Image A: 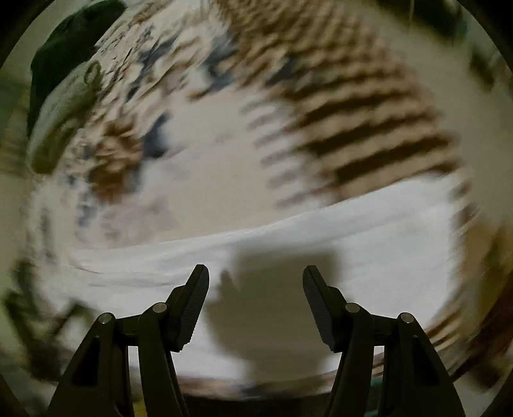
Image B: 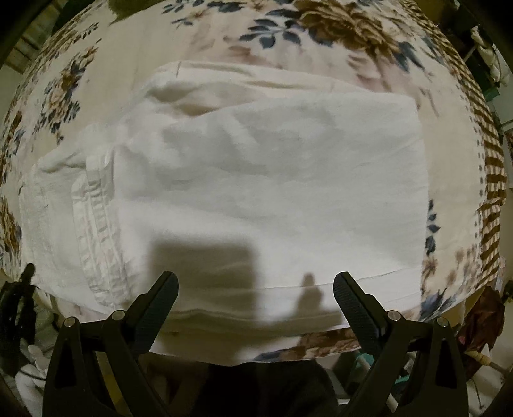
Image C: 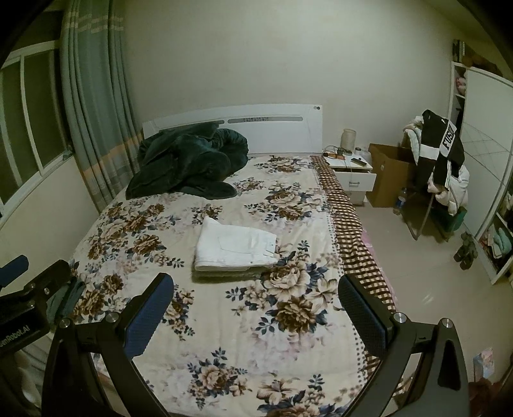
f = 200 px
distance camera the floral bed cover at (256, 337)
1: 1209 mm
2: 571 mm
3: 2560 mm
2

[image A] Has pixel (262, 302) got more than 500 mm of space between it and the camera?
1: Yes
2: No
2

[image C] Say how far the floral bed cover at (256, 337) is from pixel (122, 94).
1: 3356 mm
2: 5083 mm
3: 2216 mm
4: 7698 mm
3

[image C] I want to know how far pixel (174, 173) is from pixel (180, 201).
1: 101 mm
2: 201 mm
2

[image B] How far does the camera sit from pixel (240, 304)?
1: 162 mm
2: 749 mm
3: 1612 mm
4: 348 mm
1

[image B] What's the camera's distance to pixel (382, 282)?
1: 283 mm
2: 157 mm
2

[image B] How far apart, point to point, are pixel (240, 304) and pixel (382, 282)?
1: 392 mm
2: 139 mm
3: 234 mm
2

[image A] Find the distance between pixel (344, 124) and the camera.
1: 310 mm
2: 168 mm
2

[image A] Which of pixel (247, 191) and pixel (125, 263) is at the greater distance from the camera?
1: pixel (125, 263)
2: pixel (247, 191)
1

